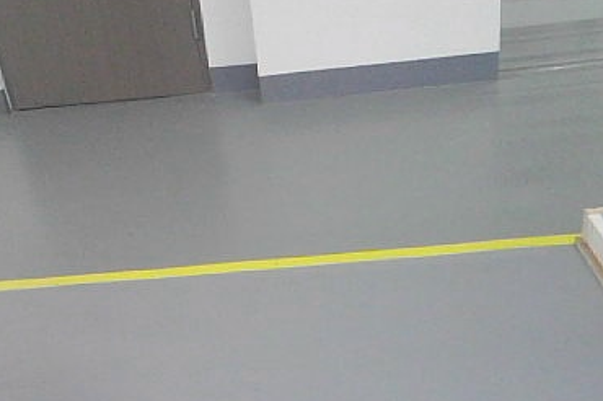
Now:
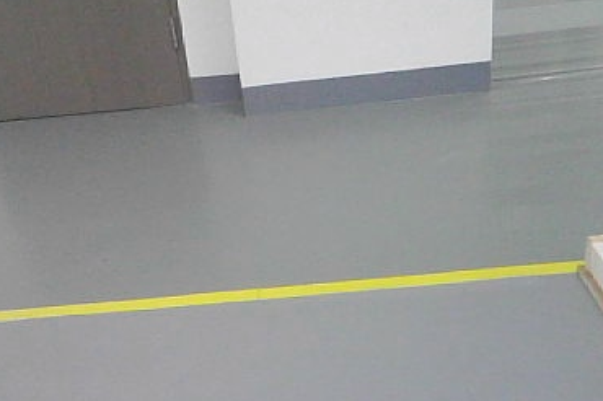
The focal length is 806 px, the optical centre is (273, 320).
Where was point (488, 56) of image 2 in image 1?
[496, 47]
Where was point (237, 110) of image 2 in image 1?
[254, 97]
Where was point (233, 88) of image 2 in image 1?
[251, 77]
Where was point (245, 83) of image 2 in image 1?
[262, 73]
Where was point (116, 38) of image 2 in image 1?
[139, 28]
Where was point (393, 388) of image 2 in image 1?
[401, 344]
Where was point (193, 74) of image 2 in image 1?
[212, 64]
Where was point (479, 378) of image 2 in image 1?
[481, 336]
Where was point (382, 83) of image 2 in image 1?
[393, 73]
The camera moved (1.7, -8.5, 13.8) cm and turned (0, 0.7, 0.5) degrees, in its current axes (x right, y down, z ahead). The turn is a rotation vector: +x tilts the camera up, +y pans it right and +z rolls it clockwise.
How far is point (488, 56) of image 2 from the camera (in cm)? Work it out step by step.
In image 1: (496, 47)
Lens distortion: small
Without the rotation = (496, 47) rotated by (0, -0.7, -0.5) degrees = (483, 46)
Shift in y = 46 − 56 = -10 px
Pixels from centre = 46 − 320 = -274 px
Depth = (focal length × move down − pixels from centre × move ahead) / shift = (806 × (-8.5) − (-274) × 13.8) / (-10) = (-6851 − (-3781.2)) / (-10) = -3069.8 / (-10) = 307.0 cm
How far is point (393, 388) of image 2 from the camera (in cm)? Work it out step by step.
In image 1: (401, 344)
Lens distortion: small
Without the rotation = (401, 344) rotated by (0, -0.7, -0.5) degrees = (391, 343)
Shift in y = 343 − 388 = -45 px
Pixels from centre = 343 − 320 = 23 px
Depth = (focal length × move down − pixels from centre × move ahead) / shift = (806 × (-8.5) − 23 × 13.8) / (-45) = (-6851 − 317.4) / (-45) = -7168.4 / (-45) = 159.3 cm
